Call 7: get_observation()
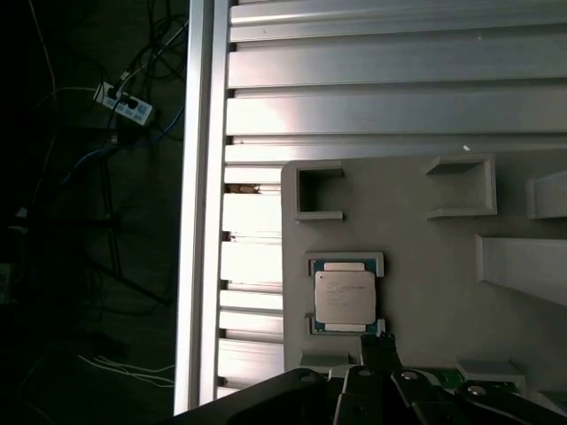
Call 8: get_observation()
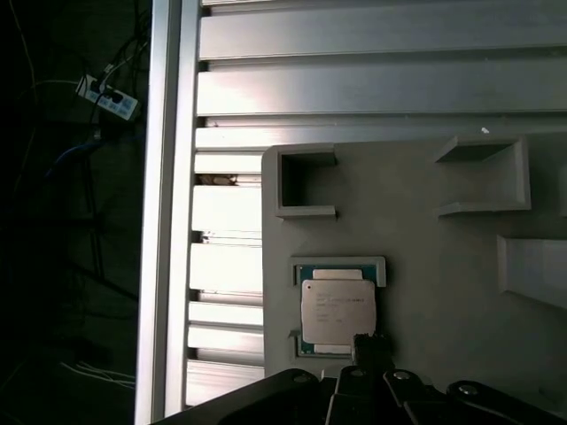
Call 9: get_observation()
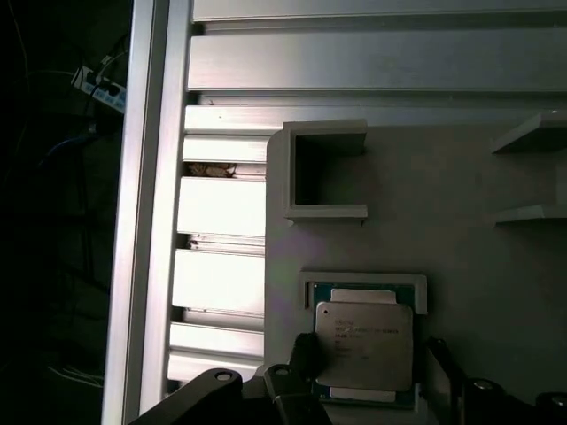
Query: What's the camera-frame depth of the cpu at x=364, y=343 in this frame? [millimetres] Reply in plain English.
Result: It's 148 mm away.
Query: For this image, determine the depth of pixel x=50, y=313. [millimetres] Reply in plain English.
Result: Pixel x=50, y=313 sits about 1091 mm away.
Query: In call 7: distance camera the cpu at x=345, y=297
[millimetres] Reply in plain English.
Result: That's 248 mm.
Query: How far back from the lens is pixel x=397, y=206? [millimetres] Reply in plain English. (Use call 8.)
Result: Close to 212 mm.
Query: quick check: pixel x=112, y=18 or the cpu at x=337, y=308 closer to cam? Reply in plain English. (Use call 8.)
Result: The cpu at x=337, y=308 sits closer.
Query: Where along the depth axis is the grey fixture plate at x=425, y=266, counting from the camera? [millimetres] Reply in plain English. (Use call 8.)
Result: Roughly 209 mm from the viewpoint.
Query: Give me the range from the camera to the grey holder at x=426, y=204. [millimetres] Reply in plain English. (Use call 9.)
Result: I'd estimate 163 mm.
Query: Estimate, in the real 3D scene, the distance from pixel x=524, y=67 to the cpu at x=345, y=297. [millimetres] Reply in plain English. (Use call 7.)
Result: I'd say 210 mm.
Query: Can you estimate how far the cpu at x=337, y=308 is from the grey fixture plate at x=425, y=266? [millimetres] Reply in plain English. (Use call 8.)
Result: That's roughly 59 mm.
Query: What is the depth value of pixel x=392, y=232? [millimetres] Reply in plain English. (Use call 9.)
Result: I'd say 164 mm.
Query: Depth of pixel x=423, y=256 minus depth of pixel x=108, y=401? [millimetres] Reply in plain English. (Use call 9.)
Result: Roughly -29 mm.
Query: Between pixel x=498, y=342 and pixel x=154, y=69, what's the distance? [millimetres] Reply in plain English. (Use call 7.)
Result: Straight line: 1225 mm.
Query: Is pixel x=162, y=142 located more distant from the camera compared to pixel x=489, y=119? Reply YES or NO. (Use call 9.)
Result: YES
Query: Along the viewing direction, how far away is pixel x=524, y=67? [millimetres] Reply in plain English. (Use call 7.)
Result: 251 mm or so.
